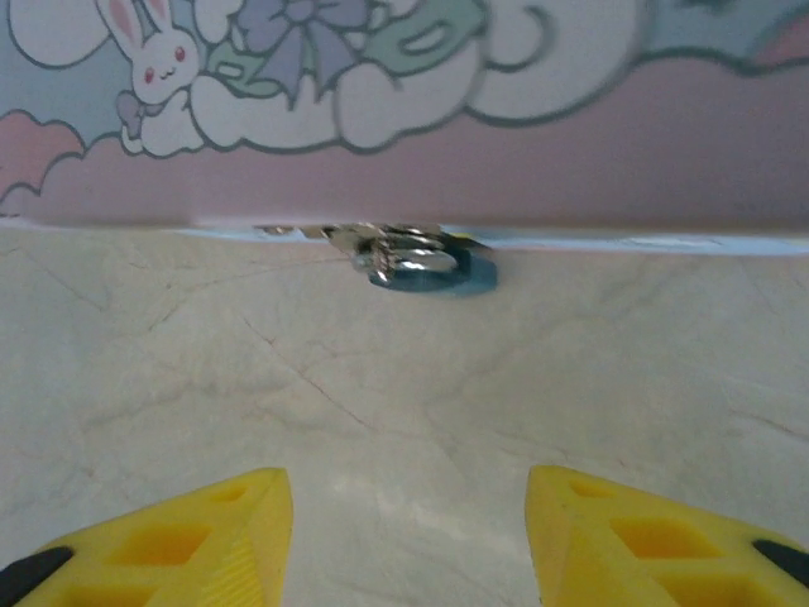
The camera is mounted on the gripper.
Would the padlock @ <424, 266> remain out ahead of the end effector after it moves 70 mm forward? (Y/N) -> N
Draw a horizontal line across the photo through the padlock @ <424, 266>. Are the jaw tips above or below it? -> below
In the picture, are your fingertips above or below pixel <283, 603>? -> above
